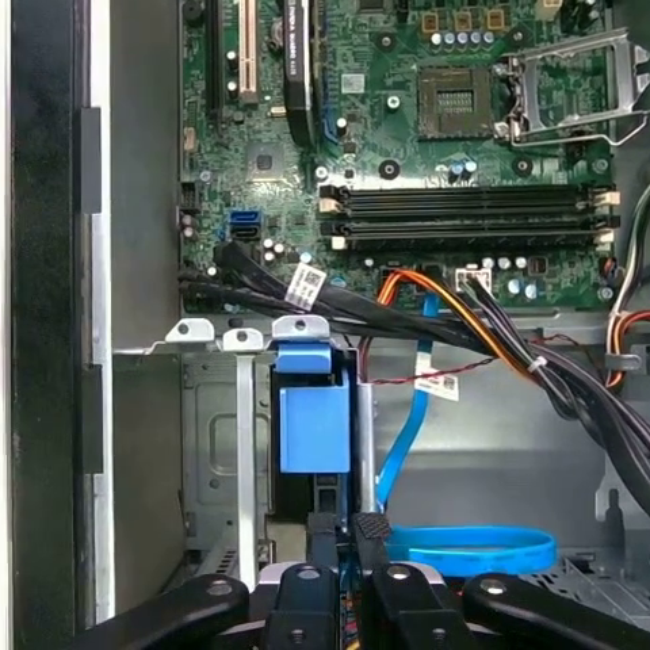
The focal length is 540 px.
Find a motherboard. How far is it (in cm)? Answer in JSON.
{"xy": [421, 136], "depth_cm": 30.3}
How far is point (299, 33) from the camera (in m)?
0.240
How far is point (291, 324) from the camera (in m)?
0.163
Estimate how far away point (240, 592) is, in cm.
10.4
